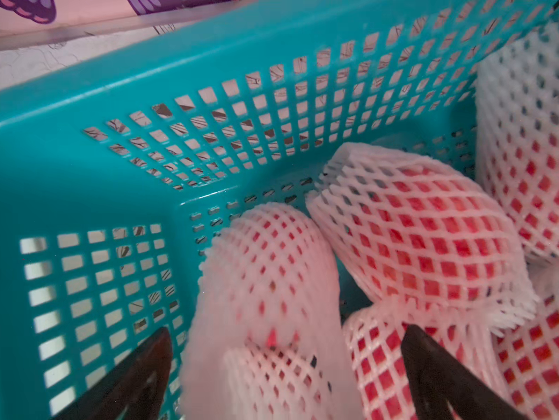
Q1. What move do the gripper fingers need, in their own frame, to reach the teal basket at pixel 116,158?
A1. 8.9 cm left, 5.4 cm up and 5.6 cm forward in the hand's frame.

